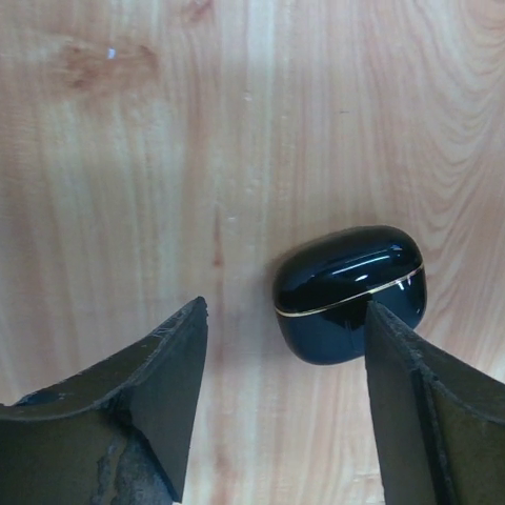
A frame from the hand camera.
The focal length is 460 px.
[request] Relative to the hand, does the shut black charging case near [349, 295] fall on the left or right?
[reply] right
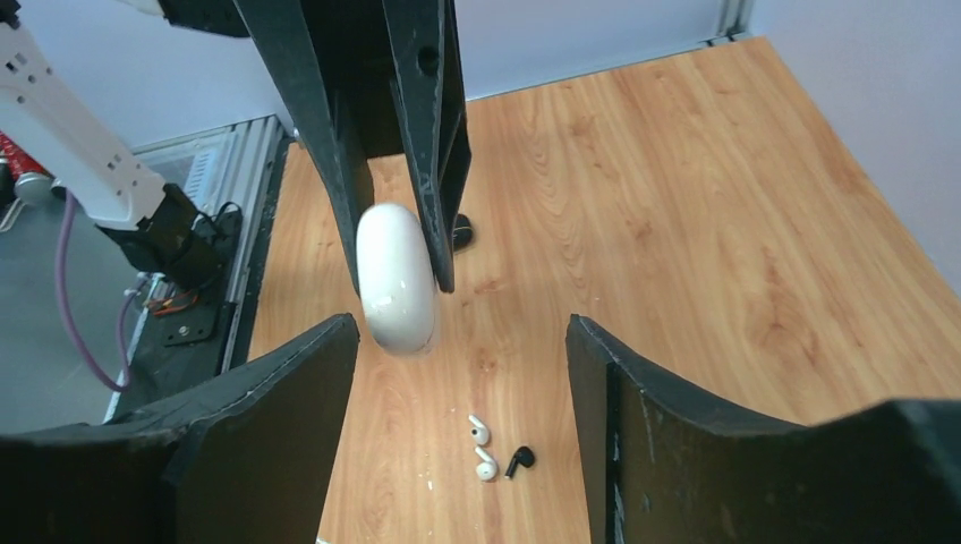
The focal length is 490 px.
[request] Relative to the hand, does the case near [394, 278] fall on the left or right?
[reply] left
